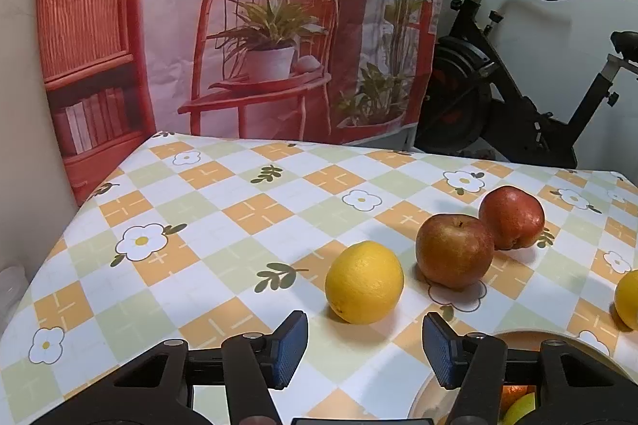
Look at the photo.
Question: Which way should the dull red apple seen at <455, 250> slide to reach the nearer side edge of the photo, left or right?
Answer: right

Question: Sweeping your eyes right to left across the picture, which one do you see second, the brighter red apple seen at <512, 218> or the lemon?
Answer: the lemon

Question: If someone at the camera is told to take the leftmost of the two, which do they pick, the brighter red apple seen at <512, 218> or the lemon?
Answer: the lemon

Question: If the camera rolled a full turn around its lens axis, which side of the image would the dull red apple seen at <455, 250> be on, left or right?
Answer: right

